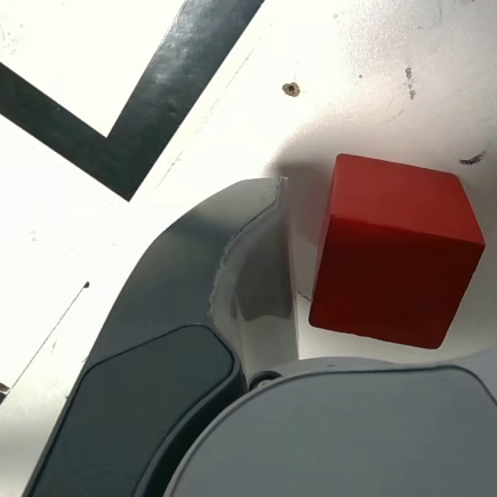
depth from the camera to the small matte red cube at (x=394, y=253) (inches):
5
